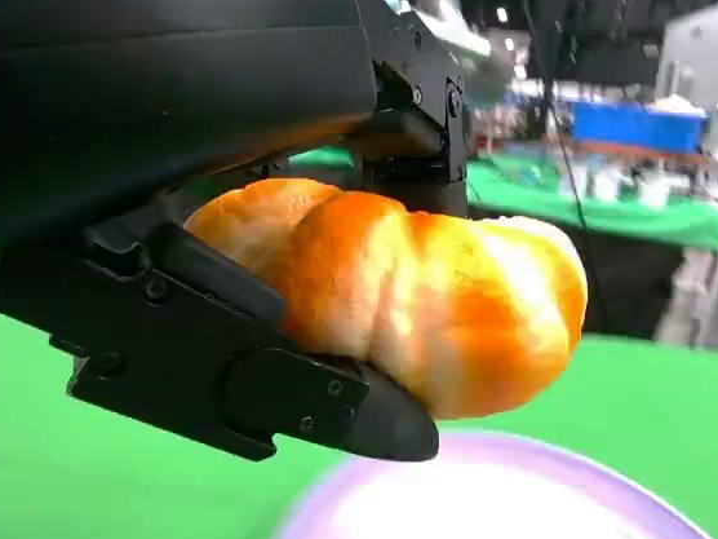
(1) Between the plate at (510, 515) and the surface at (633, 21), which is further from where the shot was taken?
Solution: I'd go with the surface at (633, 21).
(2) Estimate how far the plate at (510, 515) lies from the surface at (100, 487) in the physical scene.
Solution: The distance is about 20.7 cm.
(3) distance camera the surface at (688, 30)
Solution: Roughly 122.1 cm from the viewpoint.
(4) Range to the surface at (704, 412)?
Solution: It's 36.8 cm away.
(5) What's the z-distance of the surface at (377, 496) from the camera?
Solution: That's 25.5 cm.
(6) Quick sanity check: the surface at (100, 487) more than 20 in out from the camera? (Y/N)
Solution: N
